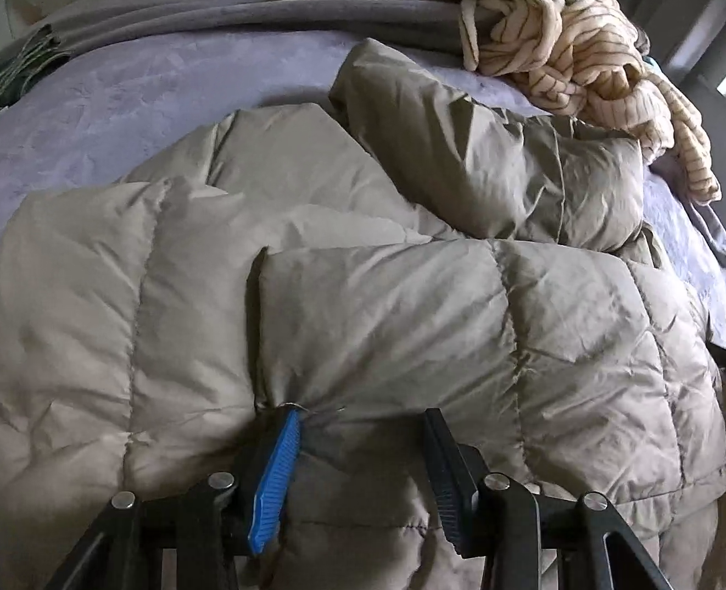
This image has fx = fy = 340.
> What's the camera's distance to pixel (433, 215)? Tell me briefly.
About 16.5 cm.
> How far is pixel (244, 565) from me, looking through this camera? Answer in a sentence.
Pixel (244, 565) sits about 7.9 cm away.
> whats closer to the camera pixel (483, 231) or pixel (124, 562)
Tell me briefly.
pixel (124, 562)
